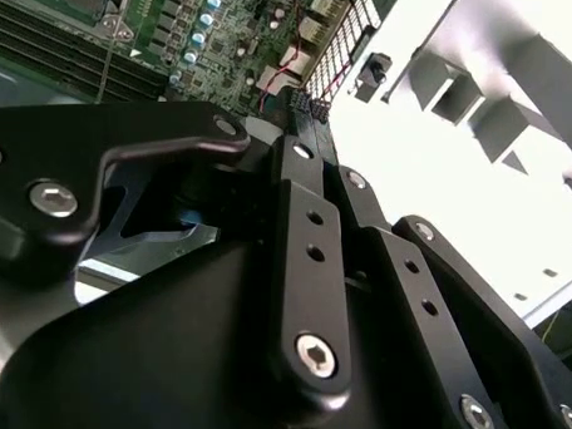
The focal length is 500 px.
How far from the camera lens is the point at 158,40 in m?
0.326

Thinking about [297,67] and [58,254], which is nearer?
[58,254]

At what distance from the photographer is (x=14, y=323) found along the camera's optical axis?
67 mm

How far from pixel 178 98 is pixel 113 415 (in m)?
0.319

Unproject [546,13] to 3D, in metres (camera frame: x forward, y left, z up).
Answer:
(0.335, -0.172, 0.134)

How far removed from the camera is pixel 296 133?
14.2 centimetres

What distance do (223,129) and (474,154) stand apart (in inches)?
13.37

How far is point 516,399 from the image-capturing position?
0.099 metres

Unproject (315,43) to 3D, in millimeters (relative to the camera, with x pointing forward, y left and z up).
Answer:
(315, -18, 108)

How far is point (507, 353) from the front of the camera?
105 millimetres

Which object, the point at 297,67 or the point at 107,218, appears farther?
the point at 297,67

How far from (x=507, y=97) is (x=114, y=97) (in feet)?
0.947

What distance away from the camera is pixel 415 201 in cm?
44.1

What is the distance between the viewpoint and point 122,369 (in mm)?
61

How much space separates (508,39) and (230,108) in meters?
0.199

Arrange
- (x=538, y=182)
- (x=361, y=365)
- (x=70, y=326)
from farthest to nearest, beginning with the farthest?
(x=538, y=182) → (x=361, y=365) → (x=70, y=326)

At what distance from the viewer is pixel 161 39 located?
12.76 inches

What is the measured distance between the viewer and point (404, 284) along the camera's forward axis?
0.317 feet

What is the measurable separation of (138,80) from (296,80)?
4.55 inches

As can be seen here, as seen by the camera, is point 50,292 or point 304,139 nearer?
point 50,292

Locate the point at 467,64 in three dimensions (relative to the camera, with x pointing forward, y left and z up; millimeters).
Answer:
(359, -129, 107)

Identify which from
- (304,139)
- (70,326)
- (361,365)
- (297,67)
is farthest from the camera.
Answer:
(297,67)

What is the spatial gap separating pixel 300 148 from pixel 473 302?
0.182 feet
